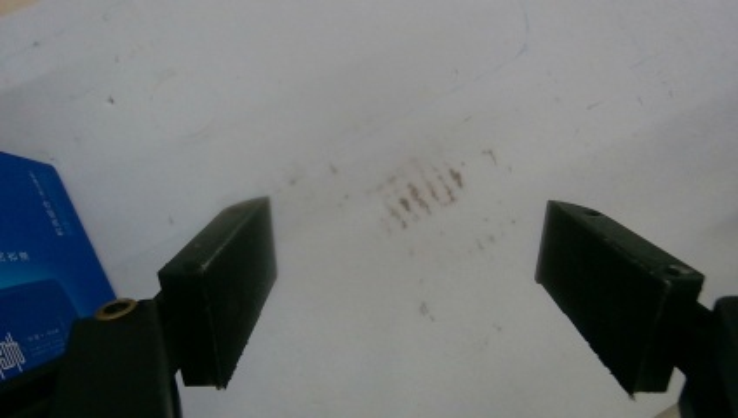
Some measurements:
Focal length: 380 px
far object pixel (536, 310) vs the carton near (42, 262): Pixel (536, 310).
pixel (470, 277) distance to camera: 288 mm.
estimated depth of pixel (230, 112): 285 mm.
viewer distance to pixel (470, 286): 288 mm.
